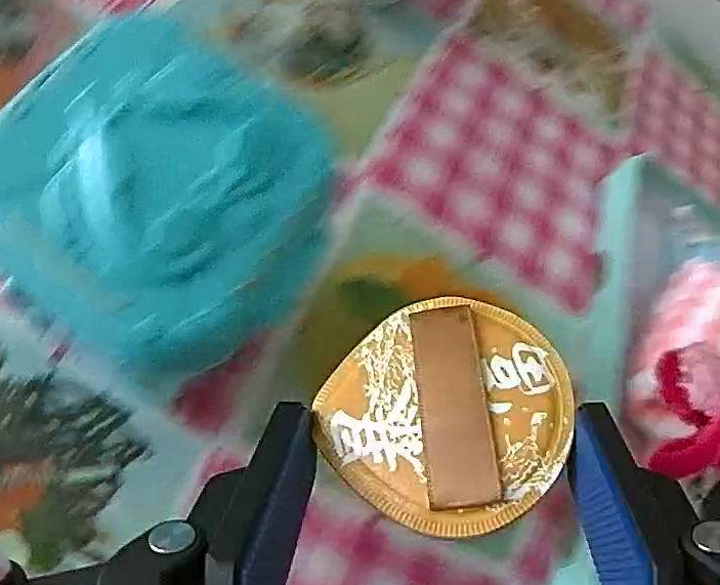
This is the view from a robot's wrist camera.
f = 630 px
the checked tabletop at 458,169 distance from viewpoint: 281 mm
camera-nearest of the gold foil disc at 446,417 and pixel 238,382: the gold foil disc at 446,417
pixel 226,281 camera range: 132 mm
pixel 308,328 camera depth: 228 mm
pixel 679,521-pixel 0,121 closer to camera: pixel 679,521
